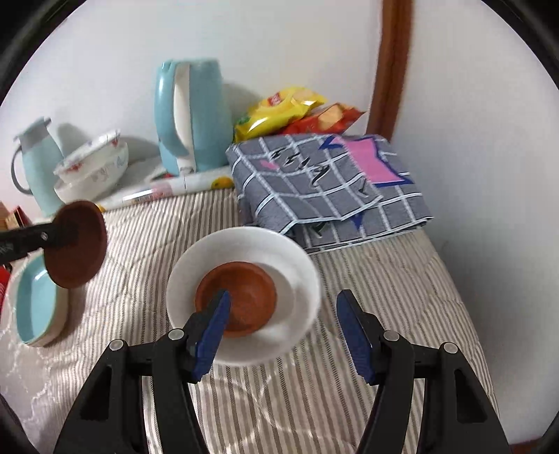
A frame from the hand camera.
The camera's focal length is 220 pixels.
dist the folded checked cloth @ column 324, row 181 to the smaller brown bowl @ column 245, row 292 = 18.3 centimetres.
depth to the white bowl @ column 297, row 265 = 18.1 centimetres.
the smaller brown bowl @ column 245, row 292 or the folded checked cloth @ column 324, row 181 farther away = The folded checked cloth.
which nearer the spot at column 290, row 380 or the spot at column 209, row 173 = The spot at column 290, row 380.
